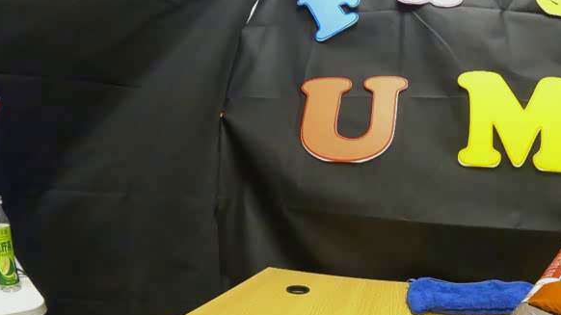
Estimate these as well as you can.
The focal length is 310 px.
Judging by eye, point (467, 198) is 60.9cm from the camera.
Point (436, 163) and point (361, 22) differ in depth, and the closer of them is point (436, 163).
From the viewpoint of this photo, point (231, 47) is 108.6cm away.
The photo places point (125, 125) at a depth of 76.9cm.
Of the two, point (156, 296) and point (380, 44), the farther is point (380, 44).
